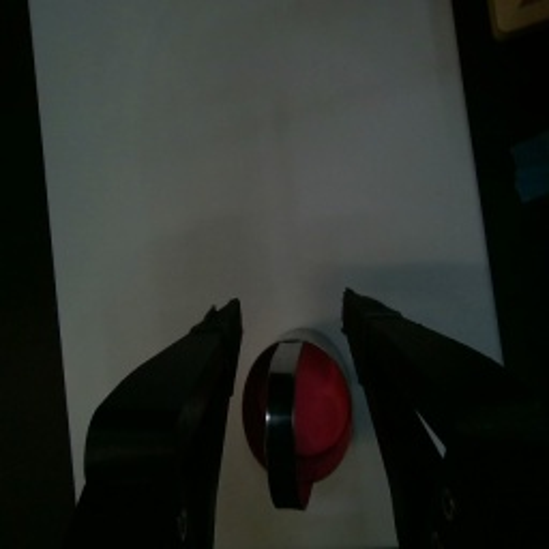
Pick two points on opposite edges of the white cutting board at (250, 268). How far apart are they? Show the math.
True size ≈ 27.2 cm
Opposite edges: (59, 287), (484, 247)
Apparent size = sqrt((484 - 59)^2 + (287 - 247)^2) = 427 px
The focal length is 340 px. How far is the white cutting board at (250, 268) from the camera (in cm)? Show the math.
Depth = focal length * true size / apparent size = 340 * 27.2 / 427 = 21.7 cm
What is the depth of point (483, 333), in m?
0.18
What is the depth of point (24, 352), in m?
0.24
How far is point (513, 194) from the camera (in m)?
0.18
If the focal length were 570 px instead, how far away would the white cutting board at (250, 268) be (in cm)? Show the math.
Depth = focal length * true size / apparent size = 570 * 27.2 / 427 = 36.3 cm
